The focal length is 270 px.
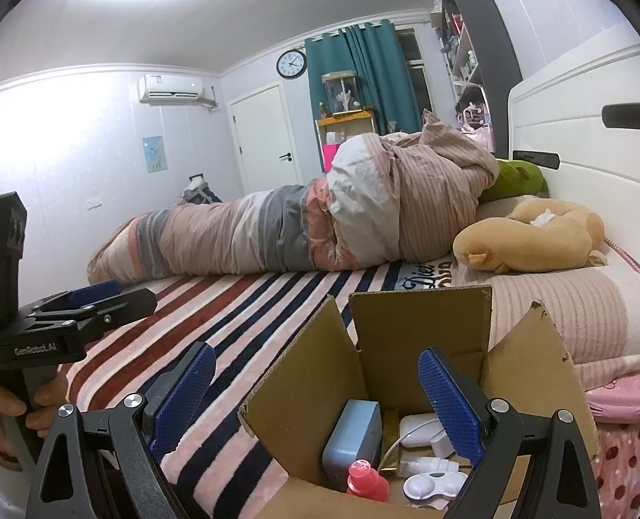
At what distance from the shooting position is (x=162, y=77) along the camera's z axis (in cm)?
208.8

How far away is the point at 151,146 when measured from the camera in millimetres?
2248

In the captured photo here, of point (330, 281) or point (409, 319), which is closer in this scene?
point (409, 319)

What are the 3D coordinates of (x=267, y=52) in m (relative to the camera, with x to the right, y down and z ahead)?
(-0.653, -2.708, 2.671)

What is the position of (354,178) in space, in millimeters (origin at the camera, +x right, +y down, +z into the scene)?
(83, -193, 618)

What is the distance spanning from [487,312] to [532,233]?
0.966ft

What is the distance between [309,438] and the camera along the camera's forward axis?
0.563 ft

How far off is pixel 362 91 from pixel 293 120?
934 mm

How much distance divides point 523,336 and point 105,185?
110.10 inches

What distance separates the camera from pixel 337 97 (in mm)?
2541

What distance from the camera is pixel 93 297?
176 millimetres

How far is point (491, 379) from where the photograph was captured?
169 millimetres

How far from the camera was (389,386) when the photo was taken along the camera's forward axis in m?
0.26

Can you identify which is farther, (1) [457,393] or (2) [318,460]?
(2) [318,460]

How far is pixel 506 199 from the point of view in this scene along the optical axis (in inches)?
25.10

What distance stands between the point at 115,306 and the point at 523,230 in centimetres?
53.9

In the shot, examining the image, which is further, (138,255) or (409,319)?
(138,255)

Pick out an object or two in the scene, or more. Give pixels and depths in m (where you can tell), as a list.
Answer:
- pink case (620, 394)
- white charger (420, 425): 0.220 m
- pink bottle (367, 477): 0.126 m
- grey-blue case (352, 438): 0.183 m
- open cardboard box (420, 325): 0.222 m
